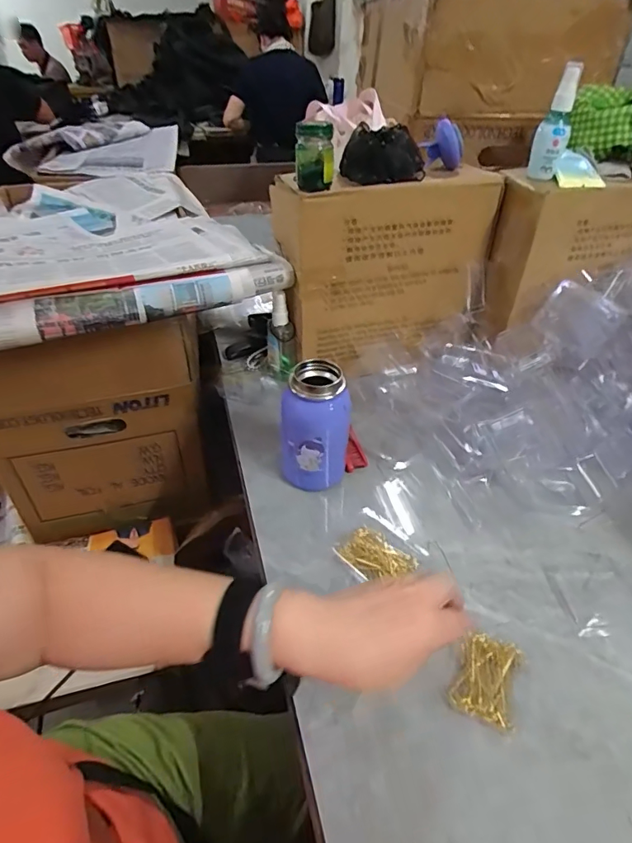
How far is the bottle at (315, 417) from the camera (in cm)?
52.2
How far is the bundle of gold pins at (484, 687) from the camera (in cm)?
38.7
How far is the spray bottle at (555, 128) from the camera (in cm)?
58.7
